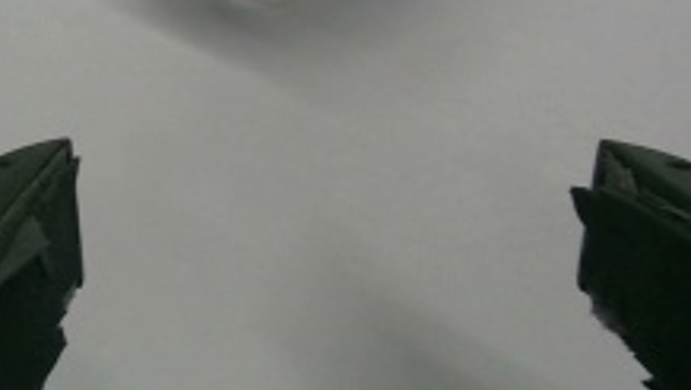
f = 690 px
Of the two, the point at 134,11 and the point at 223,245, which one is farther back? Reply in plain English. The farther one is the point at 134,11.
Please tell me the depth of the point at 112,42 as seen from the camera. Reply in plain English. Its depth is about 177mm.
How far is the point at 540,23 to the point at 619,84? Reply in plain English. Roughly 25mm.
Depth order question: does the point at 540,23 come after the point at 524,359 going away from the camera? (yes/no) Yes.
How far would I have to move to get from the point at 524,359 to the point at 112,42 in a straight line? Reply in plain English. Close to 126mm.
Check: the point at 619,84 nearer than 300mm to camera? (yes/no) Yes.
What distance is there between the point at 134,11 and the point at 641,134? Reply in plain English. Roughly 133mm.
Work out how far the point at 641,134 is from the camera's viewpoint. Reply in plain English. Somewhere near 167mm.
